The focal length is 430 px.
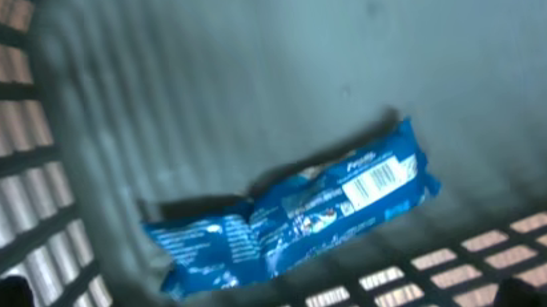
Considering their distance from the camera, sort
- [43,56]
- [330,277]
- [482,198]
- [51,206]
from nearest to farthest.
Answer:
[51,206]
[43,56]
[330,277]
[482,198]

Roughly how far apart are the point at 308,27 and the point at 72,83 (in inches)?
5.95

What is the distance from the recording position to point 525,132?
0.307m

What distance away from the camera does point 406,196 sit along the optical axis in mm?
272

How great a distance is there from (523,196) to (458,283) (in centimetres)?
10.2

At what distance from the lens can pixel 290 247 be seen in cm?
26.2

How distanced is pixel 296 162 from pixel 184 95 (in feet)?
0.275

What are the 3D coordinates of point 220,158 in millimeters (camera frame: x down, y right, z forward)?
(3, -34, 276)

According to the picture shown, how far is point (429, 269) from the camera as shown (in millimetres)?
267

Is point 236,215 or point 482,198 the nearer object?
point 236,215

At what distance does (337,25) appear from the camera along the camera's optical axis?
0.920 feet

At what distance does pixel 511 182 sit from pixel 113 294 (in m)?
0.276

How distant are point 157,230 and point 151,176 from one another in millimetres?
36

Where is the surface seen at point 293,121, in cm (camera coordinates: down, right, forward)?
(-2.1, 1.3, 28.1)

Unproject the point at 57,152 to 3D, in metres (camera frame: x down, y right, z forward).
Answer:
(-0.001, -0.129, 0.253)

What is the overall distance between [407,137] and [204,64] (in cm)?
13.6

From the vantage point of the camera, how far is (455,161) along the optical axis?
30.0cm

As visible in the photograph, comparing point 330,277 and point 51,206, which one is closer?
point 51,206

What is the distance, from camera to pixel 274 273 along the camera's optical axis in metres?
0.261

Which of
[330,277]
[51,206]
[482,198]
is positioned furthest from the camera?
[482,198]

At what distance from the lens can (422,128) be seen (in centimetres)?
29.5

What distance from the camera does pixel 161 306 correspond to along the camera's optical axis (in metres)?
0.274

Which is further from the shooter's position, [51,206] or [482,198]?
[482,198]
